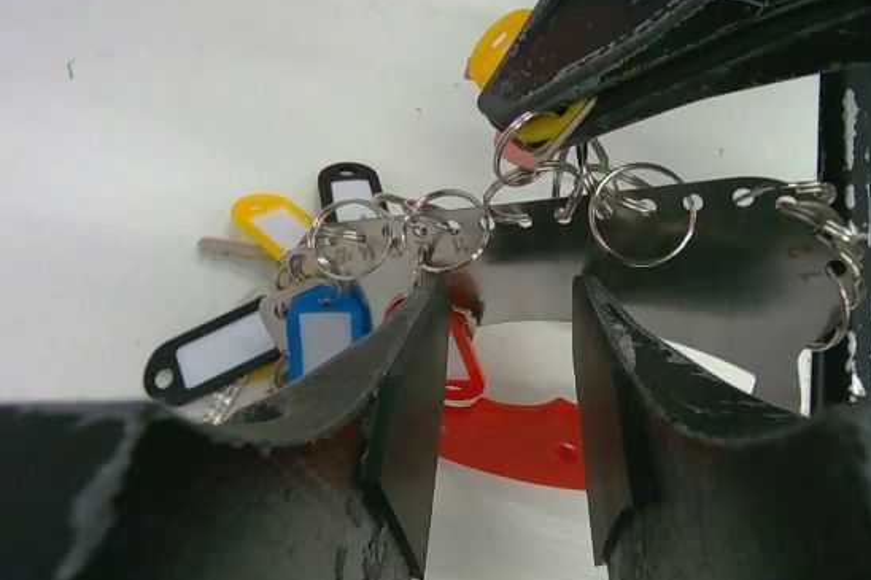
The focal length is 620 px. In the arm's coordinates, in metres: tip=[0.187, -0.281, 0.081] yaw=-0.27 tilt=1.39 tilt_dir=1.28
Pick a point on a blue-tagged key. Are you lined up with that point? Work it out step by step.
Blue-tagged key: at (326, 320)
Spot straight below the gripper: (503, 309)
Offset right in the picture ≈ -0.048 m
Offset up in the picture ≈ 0.000 m
Picture right, in the arm's axes = (cos(yaw), sin(yaw)) = (cos(-0.27), sin(-0.27)) = (0.964, -0.267)
Picture up, in the arm's axes = (-sin(yaw), cos(yaw)) = (0.267, 0.964)
Move = offset right * picture right + offset up * picture up = -0.048 * (0.964, -0.267) + 0.000 * (0.267, 0.964) = (-0.046, 0.013) m
New position = tip + move = (0.187, -0.281) + (-0.046, 0.013) = (0.141, -0.268) m
Length of the move = sqrt((-0.046)^2 + 0.013^2) = 0.048 m
Lined up (within 0.02 m)? 0.048 >= 0.02, so no
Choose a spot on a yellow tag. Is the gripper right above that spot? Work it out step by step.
Yellow tag: at (270, 218)
Spot straight below the gripper: (503, 309)
Offset right in the picture ≈ -0.079 m
Offset up in the picture ≈ 0.049 m
Picture right, in the arm's axes = (cos(yaw), sin(yaw)) = (cos(-0.27), sin(-0.27)) = (0.964, -0.267)
Picture up, in the arm's axes = (-sin(yaw), cos(yaw)) = (0.267, 0.964)
Move = offset right * picture right + offset up * picture up = -0.079 * (0.964, -0.267) + 0.049 * (0.267, 0.964) = (-0.063, 0.068) m
New position = tip + move = (0.187, -0.281) + (-0.063, 0.068) = (0.124, -0.213) m
Length of the move = sqrt((-0.063)^2 + 0.068^2) = 0.093 m
Lined up (within 0.02 m)? 0.093 >= 0.02, so no
